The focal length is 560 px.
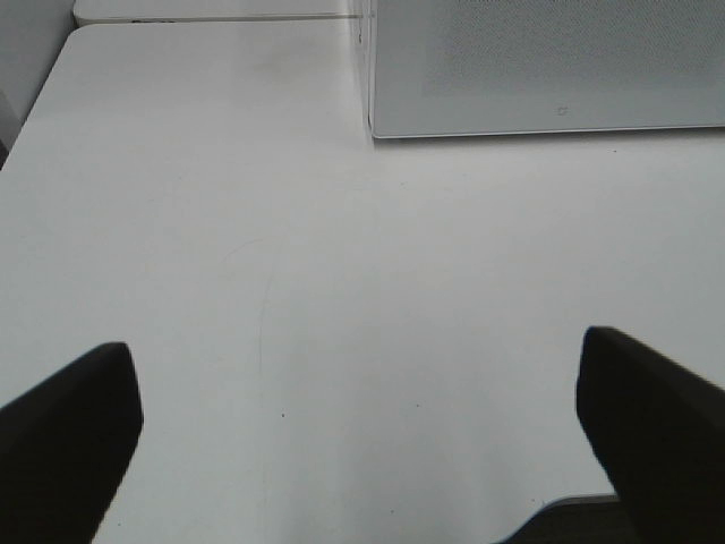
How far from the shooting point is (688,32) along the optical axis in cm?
47.1

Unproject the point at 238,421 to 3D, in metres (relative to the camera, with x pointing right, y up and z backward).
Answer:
(-0.081, -0.115, -0.371)

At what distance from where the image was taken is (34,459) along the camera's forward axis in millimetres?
86

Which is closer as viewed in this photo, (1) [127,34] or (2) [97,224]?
(2) [97,224]

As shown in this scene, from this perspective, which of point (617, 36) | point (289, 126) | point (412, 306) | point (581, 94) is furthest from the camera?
point (289, 126)

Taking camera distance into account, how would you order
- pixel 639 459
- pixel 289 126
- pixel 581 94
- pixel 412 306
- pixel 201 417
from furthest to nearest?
pixel 289 126 → pixel 581 94 → pixel 412 306 → pixel 201 417 → pixel 639 459

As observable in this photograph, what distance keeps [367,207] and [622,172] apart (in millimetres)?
240

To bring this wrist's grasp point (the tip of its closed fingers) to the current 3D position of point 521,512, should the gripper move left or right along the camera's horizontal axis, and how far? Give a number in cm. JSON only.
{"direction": "right", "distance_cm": 9.6}

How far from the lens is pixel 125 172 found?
52.3 cm

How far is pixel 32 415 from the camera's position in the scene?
0.290 ft

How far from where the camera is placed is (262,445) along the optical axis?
0.361 metres

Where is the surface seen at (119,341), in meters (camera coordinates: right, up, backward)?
(-0.175, -0.069, -0.409)

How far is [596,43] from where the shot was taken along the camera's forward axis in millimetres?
475

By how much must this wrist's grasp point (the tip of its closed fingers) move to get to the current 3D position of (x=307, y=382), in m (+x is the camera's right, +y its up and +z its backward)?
(-0.037, -0.062, -0.268)

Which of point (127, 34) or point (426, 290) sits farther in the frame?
point (127, 34)

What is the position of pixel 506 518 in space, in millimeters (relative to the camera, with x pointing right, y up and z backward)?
(87, -161, -334)

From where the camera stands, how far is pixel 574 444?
1.187ft

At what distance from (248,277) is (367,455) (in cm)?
16.8

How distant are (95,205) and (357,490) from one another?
33.3cm

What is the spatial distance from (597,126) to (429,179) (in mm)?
174

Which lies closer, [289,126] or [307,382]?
[307,382]

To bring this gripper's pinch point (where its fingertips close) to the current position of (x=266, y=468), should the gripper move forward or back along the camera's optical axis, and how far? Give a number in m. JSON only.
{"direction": "forward", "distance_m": 0.231}

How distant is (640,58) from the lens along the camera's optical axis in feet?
1.598

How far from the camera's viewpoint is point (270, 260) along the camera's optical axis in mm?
458

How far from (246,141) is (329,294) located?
0.203 meters

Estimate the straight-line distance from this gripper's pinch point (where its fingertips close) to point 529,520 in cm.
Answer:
27.0

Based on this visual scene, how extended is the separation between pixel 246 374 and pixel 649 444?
1.073 ft
